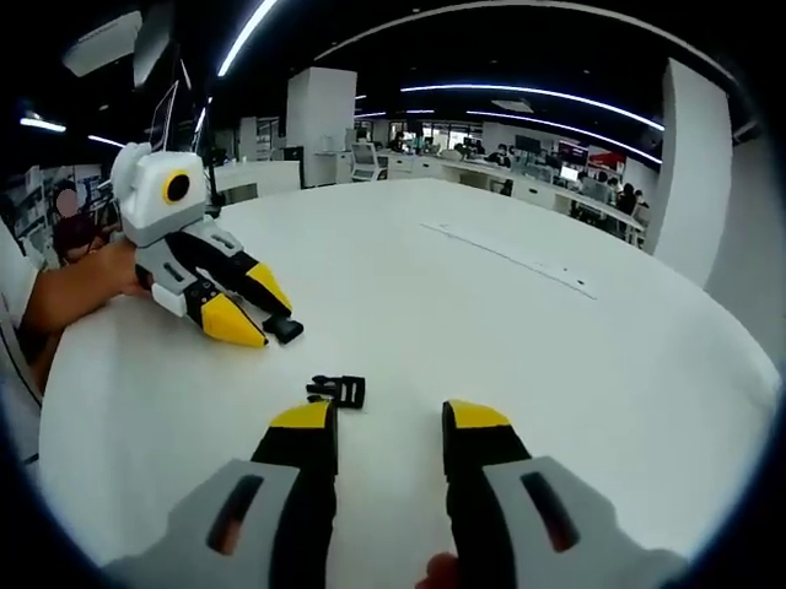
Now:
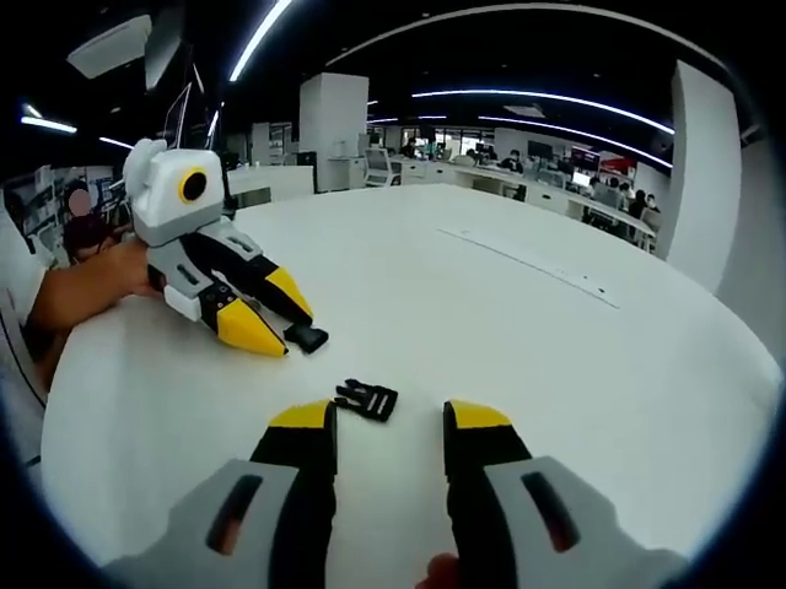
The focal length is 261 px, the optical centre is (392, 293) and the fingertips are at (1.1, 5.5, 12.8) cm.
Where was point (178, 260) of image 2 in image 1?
[164, 259]
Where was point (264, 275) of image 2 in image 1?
[245, 270]
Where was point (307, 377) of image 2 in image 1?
[284, 367]
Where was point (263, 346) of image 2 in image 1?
[244, 338]
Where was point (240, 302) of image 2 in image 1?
[222, 297]
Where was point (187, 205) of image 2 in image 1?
[171, 206]
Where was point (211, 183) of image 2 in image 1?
[194, 184]
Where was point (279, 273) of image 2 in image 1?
[259, 268]
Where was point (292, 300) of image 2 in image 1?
[272, 293]
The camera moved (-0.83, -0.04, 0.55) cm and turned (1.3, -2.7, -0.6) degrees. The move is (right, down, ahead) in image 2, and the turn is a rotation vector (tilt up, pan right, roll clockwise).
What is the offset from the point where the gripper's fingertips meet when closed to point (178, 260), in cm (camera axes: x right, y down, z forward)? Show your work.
In image 1: (164, 259)
Lens distortion: too large to triangulate
Estimated depth ≈ 14.6 cm
Right of the camera ≈ -16.2 cm
Down from the camera ≈ -2.5 cm
From the fingertips = (right, down, depth) - fingertips = (-16.2, -2.5, 14.6) - (1.1, 5.5, 12.8) = (-17.3, -8.0, 1.8) cm
Between the fingers? no
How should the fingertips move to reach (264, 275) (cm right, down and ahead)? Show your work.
In image 1: (245, 270)
Lens distortion: too large to triangulate
Estimated depth ≈ 18.2 cm
Right of the camera ≈ -9.8 cm
Down from the camera ≈ -1.4 cm
From the fingertips = (right, down, depth) - fingertips = (-9.8, -1.4, 18.2) - (1.1, 5.5, 12.8) = (-10.9, -6.9, 5.4) cm
Between the fingers? no
